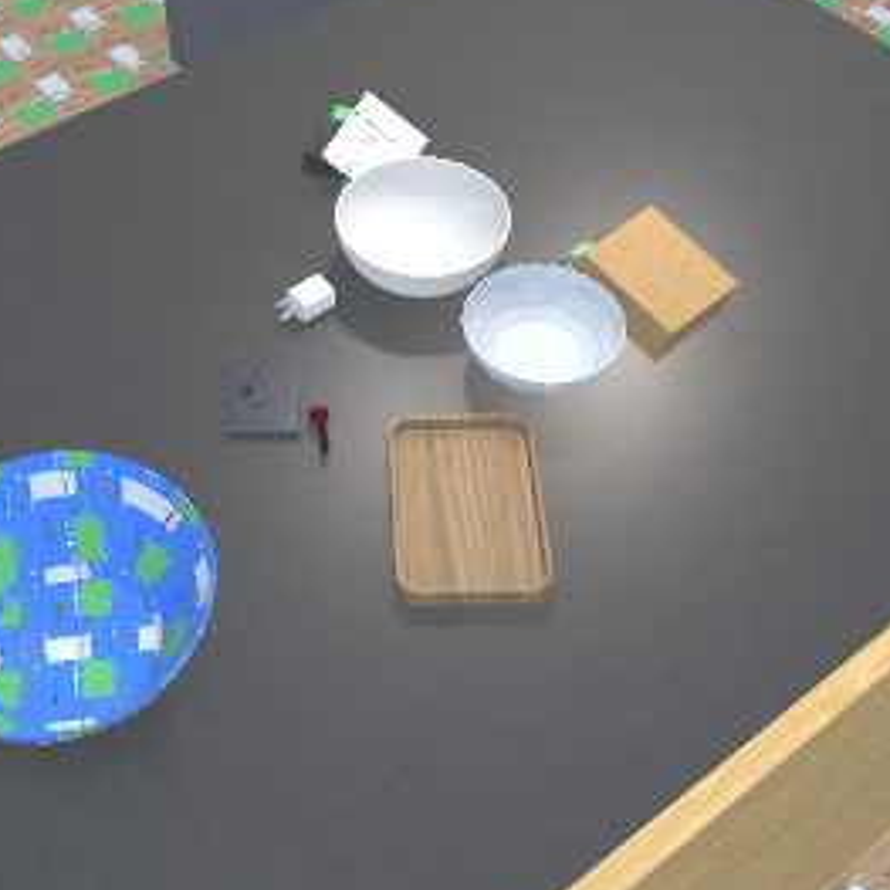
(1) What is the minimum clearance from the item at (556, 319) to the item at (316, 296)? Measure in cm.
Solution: About 12.9 centimetres.
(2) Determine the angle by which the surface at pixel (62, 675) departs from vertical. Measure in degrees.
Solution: About 90°.
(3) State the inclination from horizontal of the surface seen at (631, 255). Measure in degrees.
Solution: About 11°.
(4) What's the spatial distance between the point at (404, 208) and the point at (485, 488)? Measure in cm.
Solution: About 34.1 centimetres.
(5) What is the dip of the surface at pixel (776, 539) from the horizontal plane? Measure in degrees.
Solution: About 0°.
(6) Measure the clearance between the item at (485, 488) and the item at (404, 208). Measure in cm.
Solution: About 12.9 centimetres.
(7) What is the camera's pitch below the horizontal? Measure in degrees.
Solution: About 52°.
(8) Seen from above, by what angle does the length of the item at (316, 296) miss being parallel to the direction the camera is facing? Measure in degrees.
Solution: About 45°.
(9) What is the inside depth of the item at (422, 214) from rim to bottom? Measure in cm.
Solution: About 6.1 centimetres.
